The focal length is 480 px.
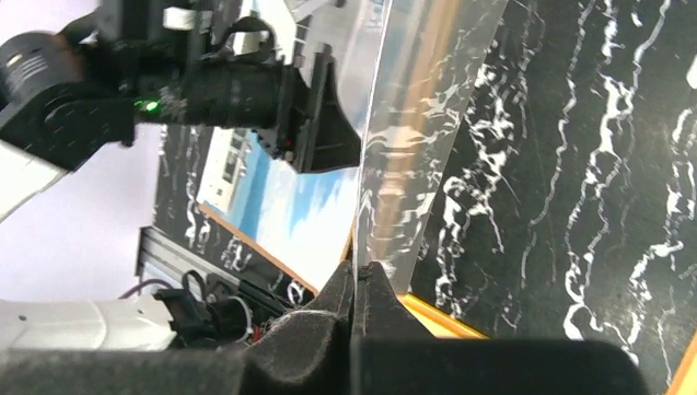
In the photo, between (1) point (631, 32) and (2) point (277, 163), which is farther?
(2) point (277, 163)

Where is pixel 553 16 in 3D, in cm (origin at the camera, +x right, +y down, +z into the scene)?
(18.4, -16.2, 41.8)

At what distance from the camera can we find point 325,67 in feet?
1.252

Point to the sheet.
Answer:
[433,89]

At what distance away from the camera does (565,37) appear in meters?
0.411

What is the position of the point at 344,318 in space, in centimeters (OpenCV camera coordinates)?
(-0.1, 2.5, 9.7)

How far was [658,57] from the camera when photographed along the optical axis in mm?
364

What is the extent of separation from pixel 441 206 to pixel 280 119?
7.58 inches

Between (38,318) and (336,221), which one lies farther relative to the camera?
(336,221)

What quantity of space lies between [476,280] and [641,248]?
0.502 feet

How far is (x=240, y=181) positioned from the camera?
70.0 cm

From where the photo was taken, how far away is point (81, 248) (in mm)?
812

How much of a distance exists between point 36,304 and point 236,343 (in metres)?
0.256

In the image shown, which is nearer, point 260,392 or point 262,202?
point 260,392

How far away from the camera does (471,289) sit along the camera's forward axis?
1.542 ft

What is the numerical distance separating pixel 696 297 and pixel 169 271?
0.764 meters

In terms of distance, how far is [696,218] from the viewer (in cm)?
34.6

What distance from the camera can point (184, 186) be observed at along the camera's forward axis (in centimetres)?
80.3
